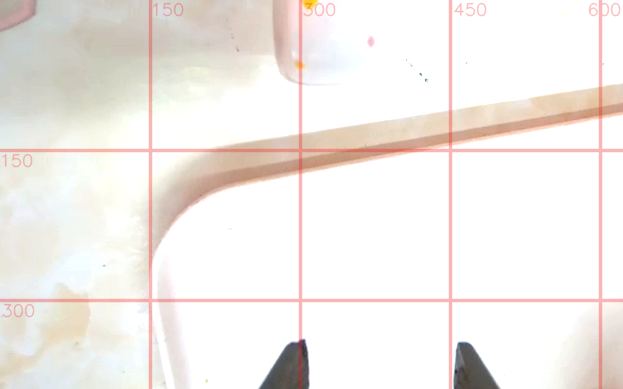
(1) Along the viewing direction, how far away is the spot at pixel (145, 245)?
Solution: I'd estimate 17.4 centimeters.
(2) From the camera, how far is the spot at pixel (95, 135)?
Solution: Roughly 15.9 centimeters.
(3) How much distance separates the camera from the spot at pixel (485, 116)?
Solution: Close to 18.0 centimeters.
